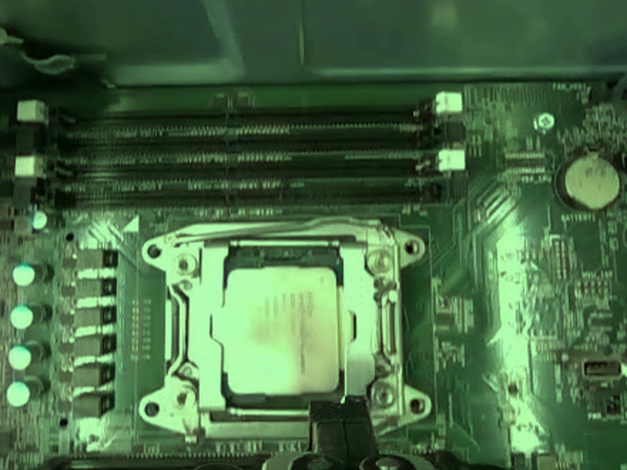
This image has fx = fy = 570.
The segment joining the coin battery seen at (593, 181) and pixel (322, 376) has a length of 12.0cm.
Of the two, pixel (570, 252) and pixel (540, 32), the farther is pixel (570, 252).
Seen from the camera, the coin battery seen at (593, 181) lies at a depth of 20.5cm.
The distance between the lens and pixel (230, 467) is 11.1cm.
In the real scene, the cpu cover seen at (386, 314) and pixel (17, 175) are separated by 13.6cm, point to point.
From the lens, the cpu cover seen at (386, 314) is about 20.0cm away.
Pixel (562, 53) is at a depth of 19.3cm.
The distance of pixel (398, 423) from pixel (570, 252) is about 8.8cm.
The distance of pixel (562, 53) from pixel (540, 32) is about 2.3cm.
